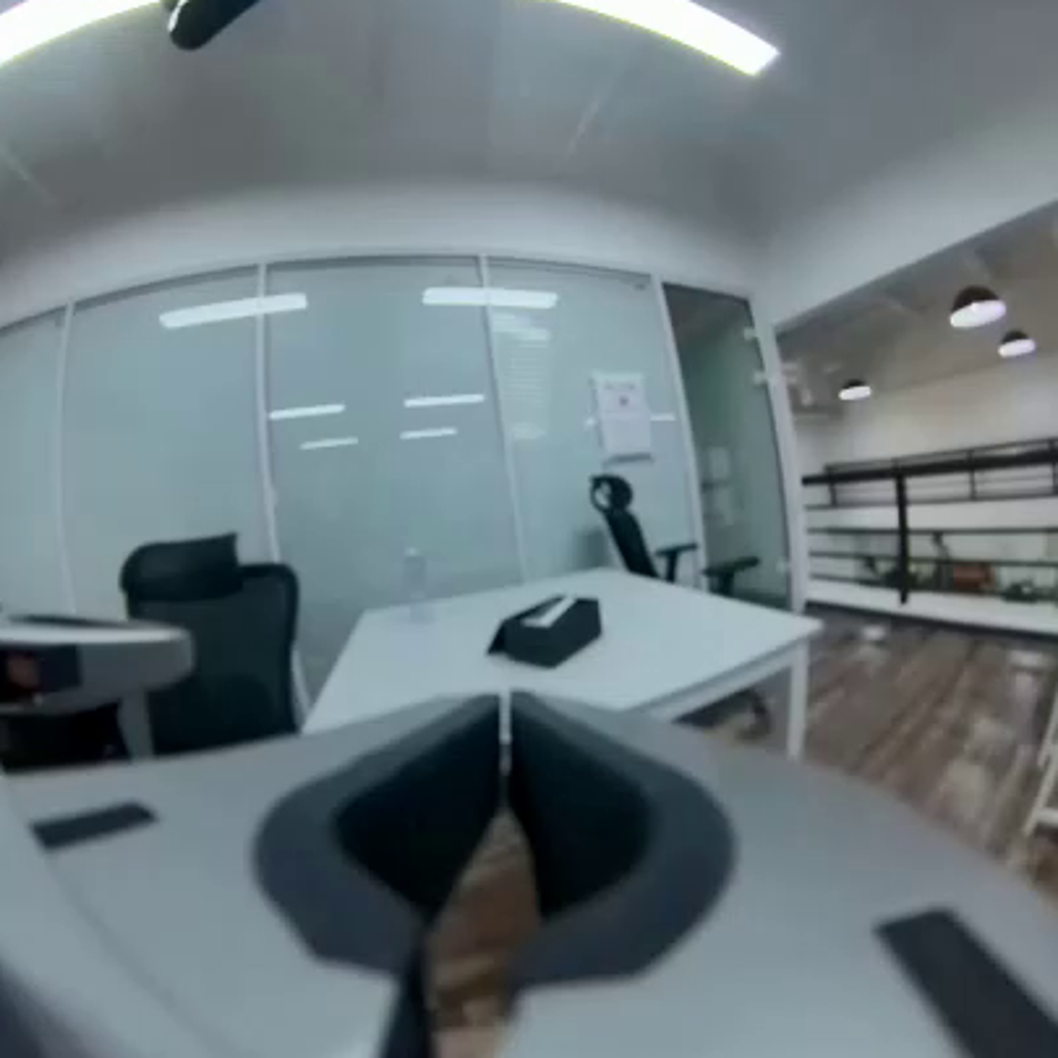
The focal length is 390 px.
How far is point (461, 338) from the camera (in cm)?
182.8
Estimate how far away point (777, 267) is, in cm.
223.7
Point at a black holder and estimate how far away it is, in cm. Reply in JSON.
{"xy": [521, 638], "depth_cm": 78.4}
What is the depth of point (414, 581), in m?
1.18
